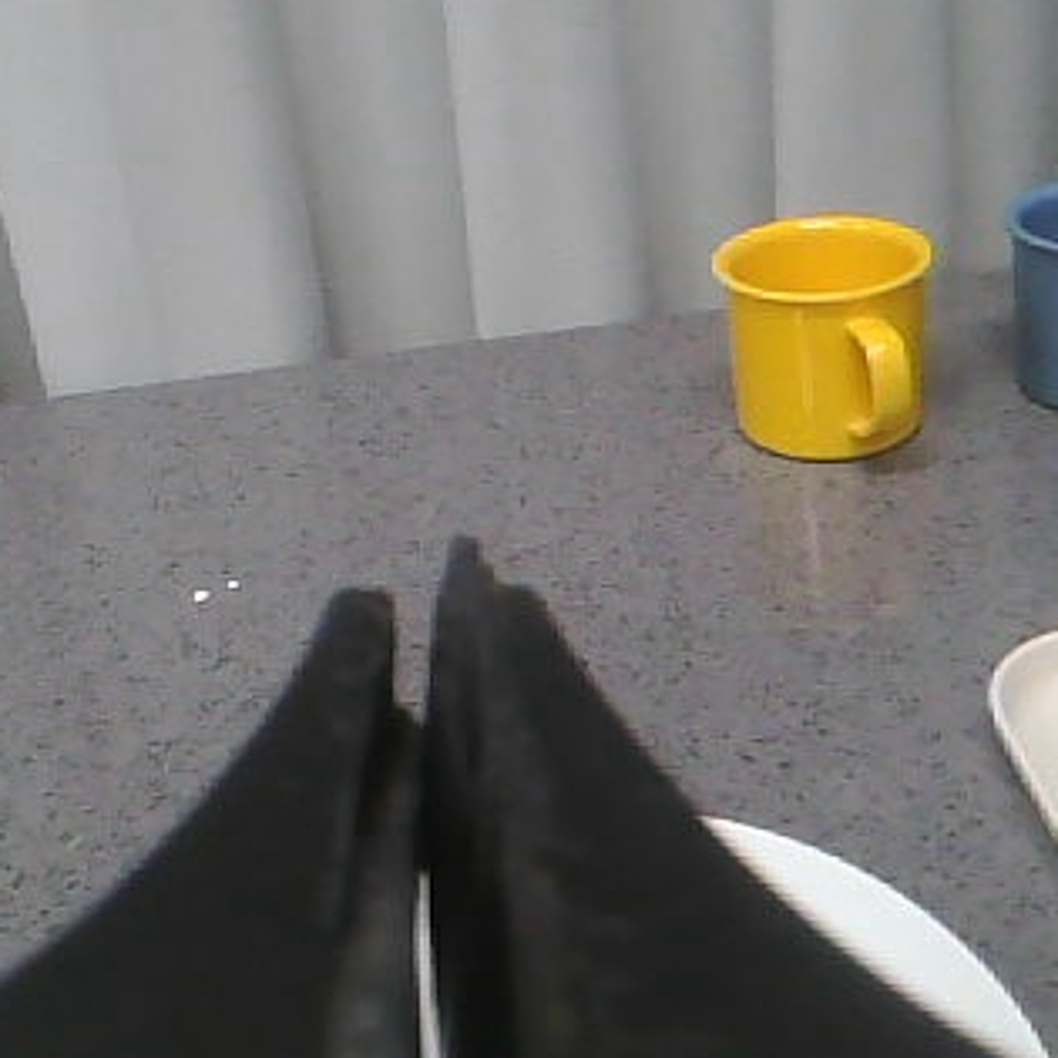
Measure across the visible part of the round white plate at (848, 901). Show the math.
Real size ≈ 8.5 cm
Edges: (742, 824), (1046, 1052)
Size in pixels = sqrt((1046 - 742)^2 + (1052 - 824)^2) = 380 px
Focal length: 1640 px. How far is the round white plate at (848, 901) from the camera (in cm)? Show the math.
Depth = focal length * real size / size in pixels = 1640 * 8.5 / 380 = 36.7 cm
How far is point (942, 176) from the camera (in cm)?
72.5
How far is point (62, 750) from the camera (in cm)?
49.7
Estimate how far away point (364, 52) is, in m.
0.695
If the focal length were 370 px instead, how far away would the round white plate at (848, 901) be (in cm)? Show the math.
Depth = focal length * real size / size in pixels = 370 * 8.5 / 380 = 8.3 cm
